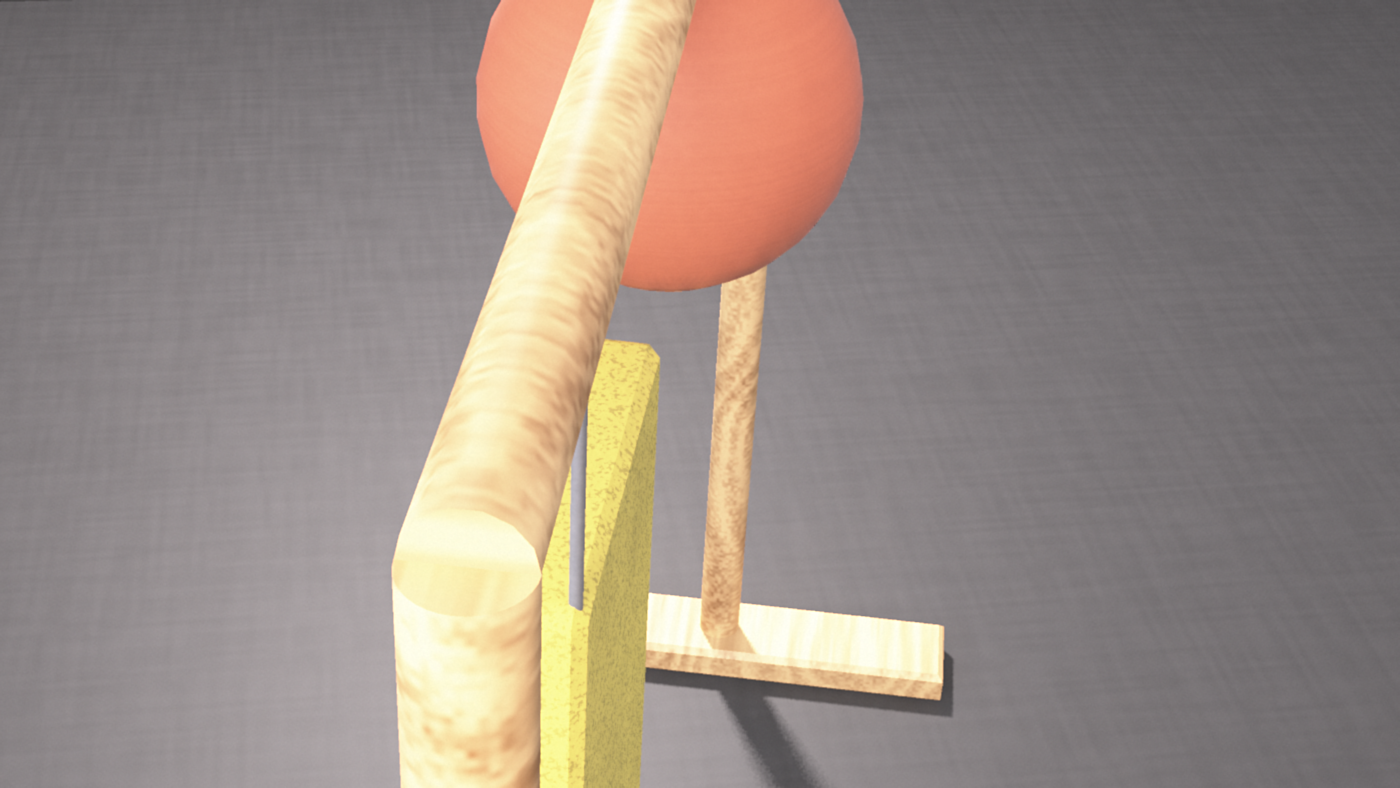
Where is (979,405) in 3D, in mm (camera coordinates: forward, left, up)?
(899, -118, -5)

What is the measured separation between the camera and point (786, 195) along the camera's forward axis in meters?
0.350

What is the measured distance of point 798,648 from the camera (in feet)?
2.460

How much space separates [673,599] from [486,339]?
1.825 feet

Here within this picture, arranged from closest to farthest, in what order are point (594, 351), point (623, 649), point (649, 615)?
point (594, 351) → point (623, 649) → point (649, 615)

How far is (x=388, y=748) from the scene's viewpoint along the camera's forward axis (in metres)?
0.716

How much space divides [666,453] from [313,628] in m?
0.169

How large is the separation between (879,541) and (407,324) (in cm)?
24.0

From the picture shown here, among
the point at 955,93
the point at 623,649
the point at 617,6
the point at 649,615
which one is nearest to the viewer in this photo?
the point at 617,6

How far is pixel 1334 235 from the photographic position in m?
1.032

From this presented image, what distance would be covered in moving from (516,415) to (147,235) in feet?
2.662

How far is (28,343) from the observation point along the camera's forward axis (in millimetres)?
902

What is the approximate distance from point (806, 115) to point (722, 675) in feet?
1.414

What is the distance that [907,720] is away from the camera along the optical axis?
0.740 m

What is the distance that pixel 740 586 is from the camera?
74.4 cm

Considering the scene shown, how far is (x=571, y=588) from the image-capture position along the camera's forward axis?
0.944ft

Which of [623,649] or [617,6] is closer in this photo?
[617,6]

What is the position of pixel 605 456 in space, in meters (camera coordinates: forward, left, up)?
(0.318, 0.014, -0.009)

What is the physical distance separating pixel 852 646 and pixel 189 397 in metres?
0.304

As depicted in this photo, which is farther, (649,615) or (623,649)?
(649,615)

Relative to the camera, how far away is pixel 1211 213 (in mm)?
1044

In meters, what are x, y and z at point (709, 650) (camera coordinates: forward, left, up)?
(0.747, -0.003, -0.090)

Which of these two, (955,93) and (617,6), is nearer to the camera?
(617,6)
